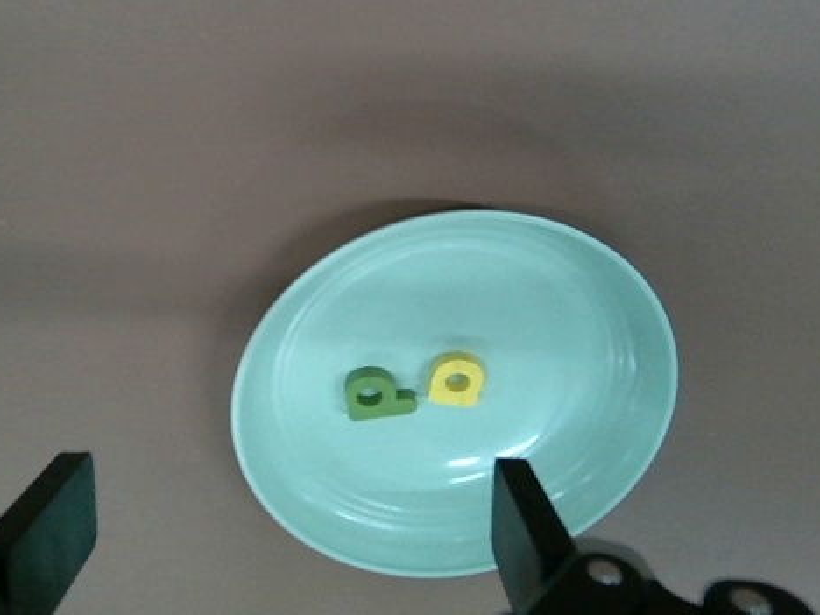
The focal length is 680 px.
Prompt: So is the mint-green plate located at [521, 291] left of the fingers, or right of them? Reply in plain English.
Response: Looks like right.

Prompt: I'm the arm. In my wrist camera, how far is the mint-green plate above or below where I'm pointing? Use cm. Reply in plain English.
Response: Offset is 1.4 centimetres up.

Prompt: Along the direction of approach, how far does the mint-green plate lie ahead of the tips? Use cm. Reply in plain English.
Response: Something like 14.0 centimetres.

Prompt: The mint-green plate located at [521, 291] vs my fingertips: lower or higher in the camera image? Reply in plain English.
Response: The mint-green plate located at [521, 291] is higher in the camera image.

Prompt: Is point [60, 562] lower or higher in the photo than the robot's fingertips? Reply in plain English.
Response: Point [60, 562] is lower in the photo.

